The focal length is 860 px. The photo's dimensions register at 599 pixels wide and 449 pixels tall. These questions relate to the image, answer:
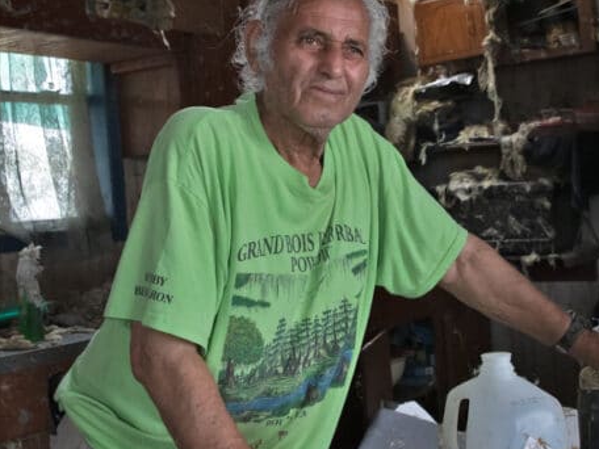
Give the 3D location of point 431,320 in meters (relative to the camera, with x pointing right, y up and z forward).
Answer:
(0.75, -0.55, 4.89)

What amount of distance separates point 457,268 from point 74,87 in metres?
2.98

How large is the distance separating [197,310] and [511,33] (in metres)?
4.17

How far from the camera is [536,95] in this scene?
5390 millimetres

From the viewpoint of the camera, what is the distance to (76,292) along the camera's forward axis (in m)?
4.18

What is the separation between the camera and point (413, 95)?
5.48 metres

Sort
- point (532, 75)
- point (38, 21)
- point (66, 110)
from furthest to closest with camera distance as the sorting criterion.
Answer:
point (532, 75), point (66, 110), point (38, 21)

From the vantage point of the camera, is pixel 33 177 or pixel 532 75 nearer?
pixel 33 177

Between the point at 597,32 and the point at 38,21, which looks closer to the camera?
the point at 38,21

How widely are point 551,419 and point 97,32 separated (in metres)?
2.87

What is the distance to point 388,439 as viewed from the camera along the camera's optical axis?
1.94 metres

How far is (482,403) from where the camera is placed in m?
1.83

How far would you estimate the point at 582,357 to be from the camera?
1883mm

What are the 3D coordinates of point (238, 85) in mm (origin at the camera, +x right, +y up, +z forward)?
(-324, 750, 4685)

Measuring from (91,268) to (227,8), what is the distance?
4.98 feet

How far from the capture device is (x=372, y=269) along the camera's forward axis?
70.8 inches

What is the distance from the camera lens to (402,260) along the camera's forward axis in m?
1.85

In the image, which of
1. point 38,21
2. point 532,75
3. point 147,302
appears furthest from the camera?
point 532,75

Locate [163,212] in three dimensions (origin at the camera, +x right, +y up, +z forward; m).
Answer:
(-0.22, 0.02, 1.42)

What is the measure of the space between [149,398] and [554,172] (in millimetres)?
3791

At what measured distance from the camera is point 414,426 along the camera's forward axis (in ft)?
6.70

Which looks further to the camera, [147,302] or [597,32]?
[597,32]

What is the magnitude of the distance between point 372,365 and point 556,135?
5.78ft
